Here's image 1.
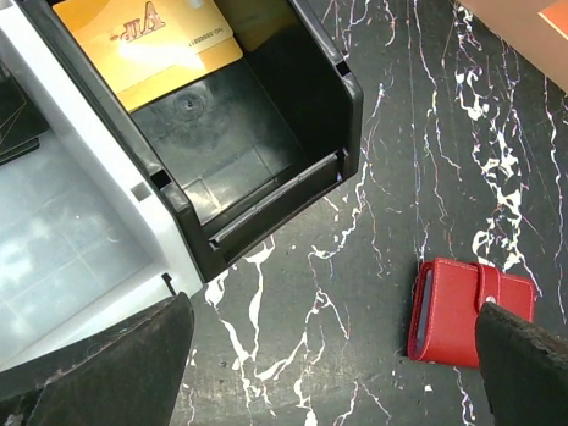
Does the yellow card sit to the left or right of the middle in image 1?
Left
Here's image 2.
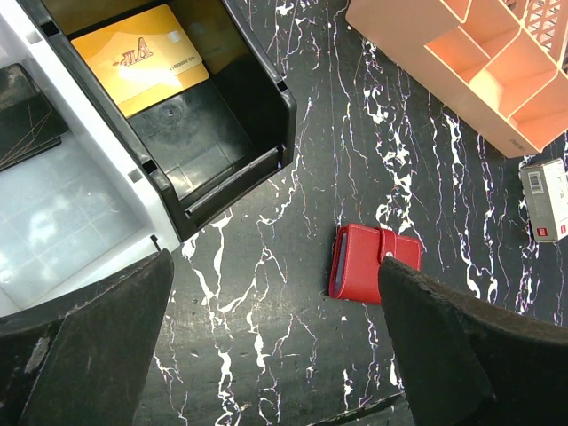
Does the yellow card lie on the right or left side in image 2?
Left
